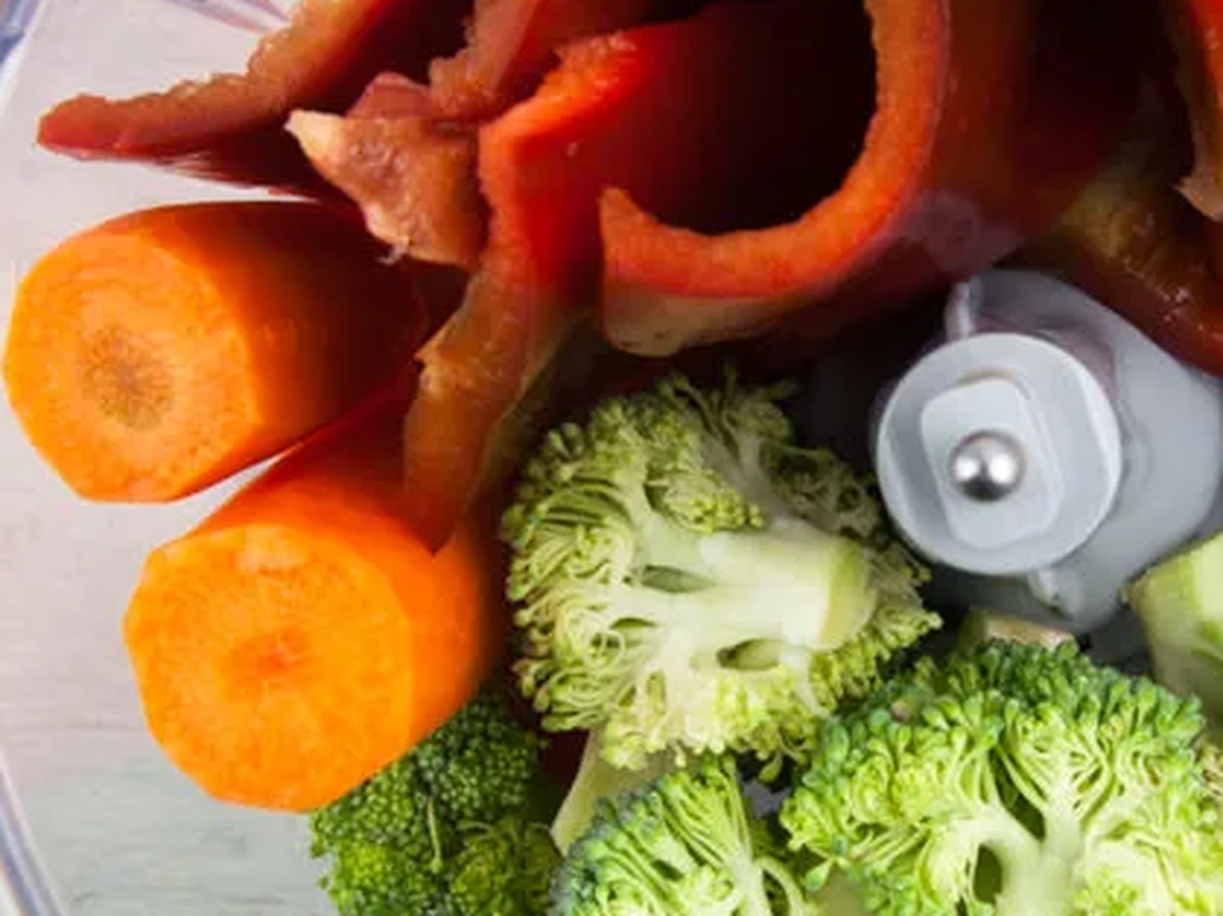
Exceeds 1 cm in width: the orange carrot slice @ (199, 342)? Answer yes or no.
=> Yes
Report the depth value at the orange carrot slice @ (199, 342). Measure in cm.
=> Roughly 27 cm.
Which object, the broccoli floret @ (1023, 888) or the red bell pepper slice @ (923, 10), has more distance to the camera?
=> My answer is the broccoli floret.
